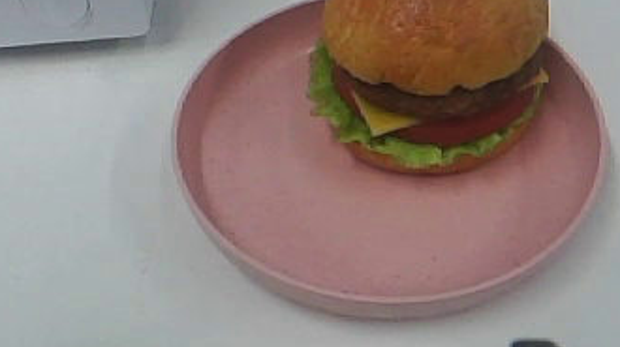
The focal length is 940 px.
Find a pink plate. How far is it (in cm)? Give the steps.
Location: (350, 239)
Endpoints: (175, 129), (589, 204)
Size in the image = sqrt((589 - 175)^2 + (204 - 129)^2) = 421 px
True size: about 19.9 cm
Depth = focal length * true size / size in the image = 940 * 19.9 / 421 = 44.4 cm
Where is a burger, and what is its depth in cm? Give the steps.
Location: (429, 79)
Endpoints: (318, 45), (540, 45)
Size in the image = 540 - 318 = 222 px
True size: about 10.2 cm
Depth = focal length * true size / size in the image = 940 * 10.2 / 222 = 43.2 cm
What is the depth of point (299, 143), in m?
0.48
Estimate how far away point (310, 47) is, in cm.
51.6
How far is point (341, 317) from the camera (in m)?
0.42
